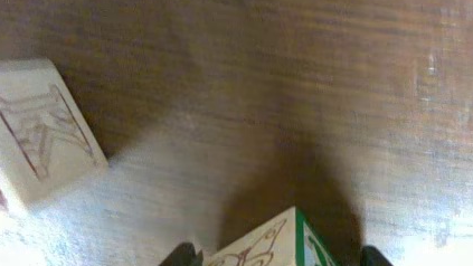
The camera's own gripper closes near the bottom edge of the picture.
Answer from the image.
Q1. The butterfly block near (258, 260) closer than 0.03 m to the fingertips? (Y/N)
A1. Y

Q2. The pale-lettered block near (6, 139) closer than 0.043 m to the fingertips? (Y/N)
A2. N

